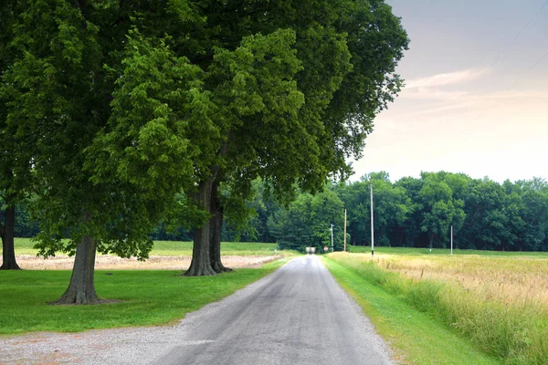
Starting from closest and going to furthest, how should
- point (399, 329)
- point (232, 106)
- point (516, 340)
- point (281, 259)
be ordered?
point (516, 340), point (399, 329), point (232, 106), point (281, 259)

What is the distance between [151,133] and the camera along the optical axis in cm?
1134

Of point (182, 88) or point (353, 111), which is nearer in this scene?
point (182, 88)

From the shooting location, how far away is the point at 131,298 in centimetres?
1784

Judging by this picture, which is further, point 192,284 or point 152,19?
point 192,284

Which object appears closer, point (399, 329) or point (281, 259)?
point (399, 329)

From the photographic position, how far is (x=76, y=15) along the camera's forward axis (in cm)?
1411

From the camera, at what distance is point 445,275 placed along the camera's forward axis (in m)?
23.2

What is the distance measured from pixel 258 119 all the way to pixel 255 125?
0.35 meters

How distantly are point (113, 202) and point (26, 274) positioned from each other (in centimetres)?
1880

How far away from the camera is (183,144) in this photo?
11812 mm

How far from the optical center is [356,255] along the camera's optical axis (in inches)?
2400

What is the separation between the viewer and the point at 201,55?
17203mm

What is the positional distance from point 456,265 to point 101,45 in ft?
105

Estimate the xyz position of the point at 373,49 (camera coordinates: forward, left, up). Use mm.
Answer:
(25828, -5527, 7412)

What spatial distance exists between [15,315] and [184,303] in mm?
5034

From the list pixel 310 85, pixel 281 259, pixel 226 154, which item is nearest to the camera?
pixel 310 85

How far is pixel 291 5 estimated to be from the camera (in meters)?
18.5

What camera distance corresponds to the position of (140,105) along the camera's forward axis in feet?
39.4

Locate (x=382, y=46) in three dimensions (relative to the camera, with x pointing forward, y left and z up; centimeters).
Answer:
(2628, -614, 770)

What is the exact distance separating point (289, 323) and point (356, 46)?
1829 centimetres

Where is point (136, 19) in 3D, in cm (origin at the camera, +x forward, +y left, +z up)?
(1523, 452, 536)

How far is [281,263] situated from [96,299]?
35.1 metres
